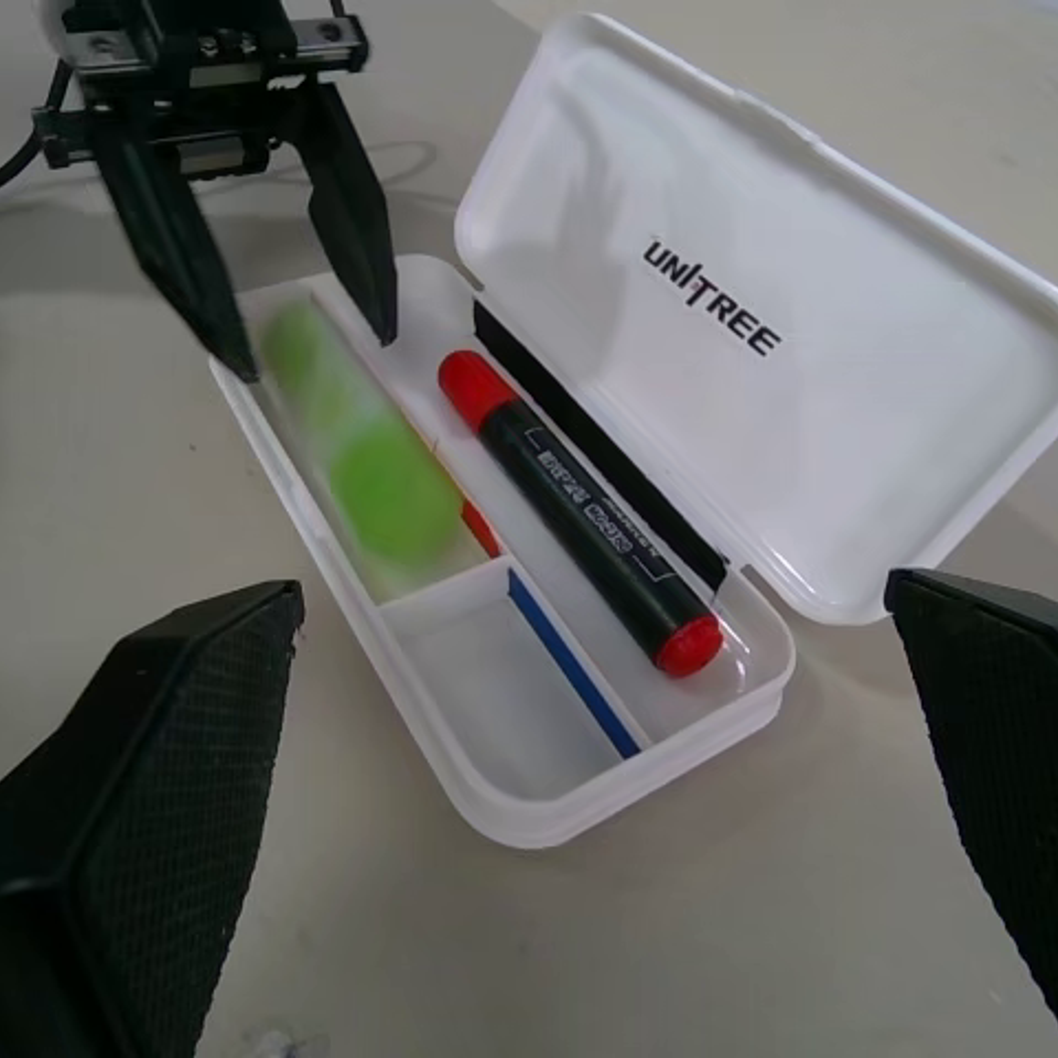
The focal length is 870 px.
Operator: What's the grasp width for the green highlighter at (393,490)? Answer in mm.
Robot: I'd say 26 mm.
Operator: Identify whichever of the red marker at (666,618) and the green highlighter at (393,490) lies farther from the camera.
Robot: The green highlighter is further away.
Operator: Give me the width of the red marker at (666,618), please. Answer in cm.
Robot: roughly 1.8 cm
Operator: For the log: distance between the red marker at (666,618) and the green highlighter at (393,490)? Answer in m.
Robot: Straight line: 0.085 m.
